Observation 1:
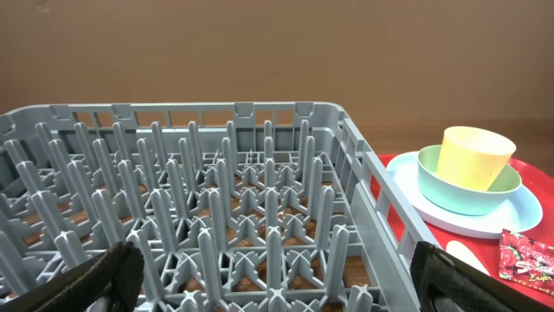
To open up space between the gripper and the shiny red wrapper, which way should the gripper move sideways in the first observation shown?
left

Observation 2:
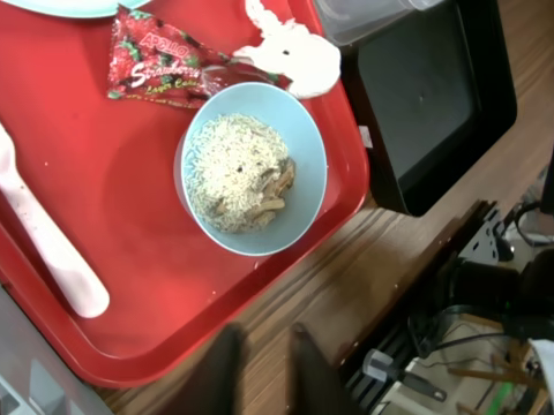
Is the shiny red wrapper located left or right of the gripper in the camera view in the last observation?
left

